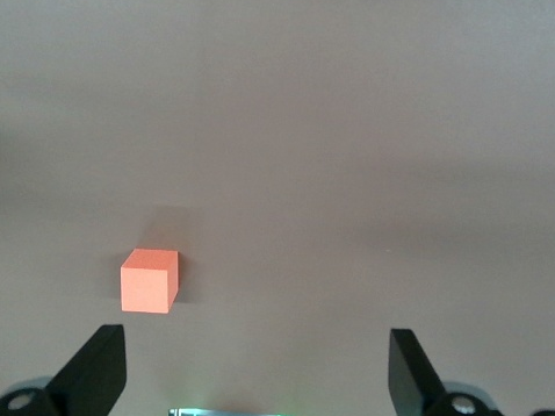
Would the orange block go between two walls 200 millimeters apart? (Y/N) Y
